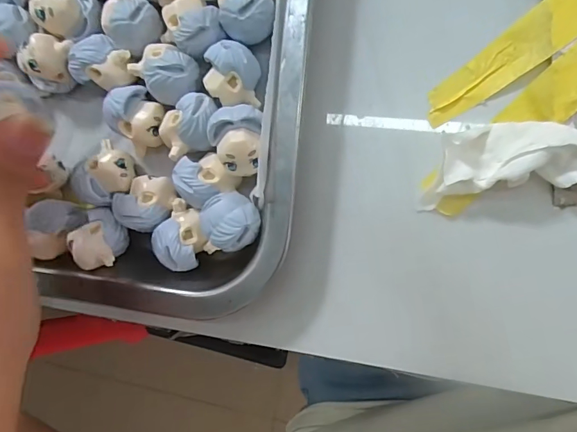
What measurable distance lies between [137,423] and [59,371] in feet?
0.847

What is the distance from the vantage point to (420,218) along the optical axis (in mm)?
181

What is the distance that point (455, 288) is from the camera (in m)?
0.177

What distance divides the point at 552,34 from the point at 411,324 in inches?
4.95

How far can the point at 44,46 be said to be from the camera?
0.682 feet

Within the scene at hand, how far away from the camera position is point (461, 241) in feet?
0.580

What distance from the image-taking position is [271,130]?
18.2 centimetres

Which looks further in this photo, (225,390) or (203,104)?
(225,390)

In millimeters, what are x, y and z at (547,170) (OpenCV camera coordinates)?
(96, -17, 159)

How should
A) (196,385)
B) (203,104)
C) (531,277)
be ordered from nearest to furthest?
(531,277), (203,104), (196,385)

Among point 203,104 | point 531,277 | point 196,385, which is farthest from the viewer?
point 196,385

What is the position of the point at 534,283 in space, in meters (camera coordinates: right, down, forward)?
(0.097, 0.027, 0.168)

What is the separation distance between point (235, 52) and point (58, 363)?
1.090 meters

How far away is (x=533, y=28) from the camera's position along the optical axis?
0.166 meters

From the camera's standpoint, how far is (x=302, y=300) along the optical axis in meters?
0.199

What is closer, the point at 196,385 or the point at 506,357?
the point at 506,357

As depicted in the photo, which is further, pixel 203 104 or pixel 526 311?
pixel 203 104

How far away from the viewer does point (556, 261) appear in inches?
6.51

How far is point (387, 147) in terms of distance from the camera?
0.612 feet

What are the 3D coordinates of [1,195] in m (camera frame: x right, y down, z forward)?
(-0.093, -0.007, 0.160)

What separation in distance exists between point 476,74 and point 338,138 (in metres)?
0.062

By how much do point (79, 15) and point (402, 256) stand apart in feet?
0.576

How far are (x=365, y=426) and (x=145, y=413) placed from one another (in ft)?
3.538
